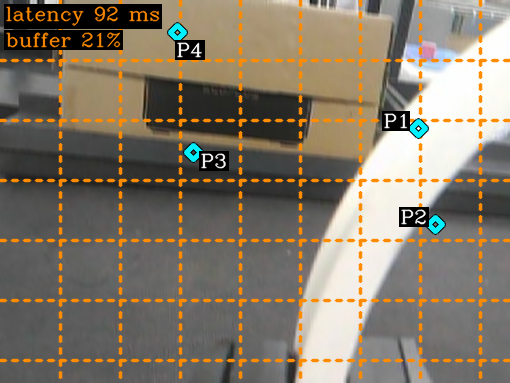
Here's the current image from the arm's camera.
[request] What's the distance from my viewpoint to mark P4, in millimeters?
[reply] 913 millimetres
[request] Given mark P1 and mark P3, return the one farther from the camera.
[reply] mark P3
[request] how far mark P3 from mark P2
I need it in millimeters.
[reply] 381 millimetres
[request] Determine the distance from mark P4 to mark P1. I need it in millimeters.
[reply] 862 millimetres
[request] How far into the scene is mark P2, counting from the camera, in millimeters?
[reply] 993 millimetres
